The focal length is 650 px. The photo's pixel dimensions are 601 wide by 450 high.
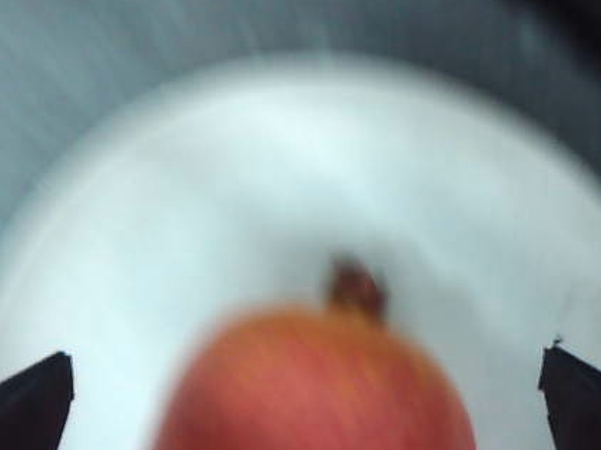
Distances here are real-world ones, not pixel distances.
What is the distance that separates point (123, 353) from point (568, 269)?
5.22 inches

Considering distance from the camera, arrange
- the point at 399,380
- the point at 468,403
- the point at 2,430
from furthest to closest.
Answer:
the point at 468,403
the point at 399,380
the point at 2,430

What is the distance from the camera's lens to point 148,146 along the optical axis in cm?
18.9

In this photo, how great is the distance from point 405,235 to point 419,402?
72 mm

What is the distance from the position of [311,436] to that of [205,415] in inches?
0.85

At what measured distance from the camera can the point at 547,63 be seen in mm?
189

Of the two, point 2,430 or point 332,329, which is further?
point 332,329

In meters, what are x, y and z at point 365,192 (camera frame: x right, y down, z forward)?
(0.019, -0.010, 0.192)

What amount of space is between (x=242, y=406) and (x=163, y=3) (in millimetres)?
145

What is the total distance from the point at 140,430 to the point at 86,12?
5.40 inches

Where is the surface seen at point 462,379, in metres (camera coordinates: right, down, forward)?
(0.045, 0.043, 0.182)

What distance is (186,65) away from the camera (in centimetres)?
21.0

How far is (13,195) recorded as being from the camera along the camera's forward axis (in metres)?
0.21

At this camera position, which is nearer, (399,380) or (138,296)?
(399,380)

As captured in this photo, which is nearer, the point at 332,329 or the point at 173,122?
the point at 332,329

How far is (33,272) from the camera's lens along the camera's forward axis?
189 millimetres

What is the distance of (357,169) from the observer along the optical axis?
0.19 meters

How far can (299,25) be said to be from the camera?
0.670ft

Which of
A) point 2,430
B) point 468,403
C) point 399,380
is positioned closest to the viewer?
point 2,430

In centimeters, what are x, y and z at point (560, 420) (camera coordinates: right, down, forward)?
(4.3, 3.2, 10.7)

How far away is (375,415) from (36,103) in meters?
0.16

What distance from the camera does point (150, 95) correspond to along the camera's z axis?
0.691 feet

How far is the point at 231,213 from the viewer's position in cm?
20.0
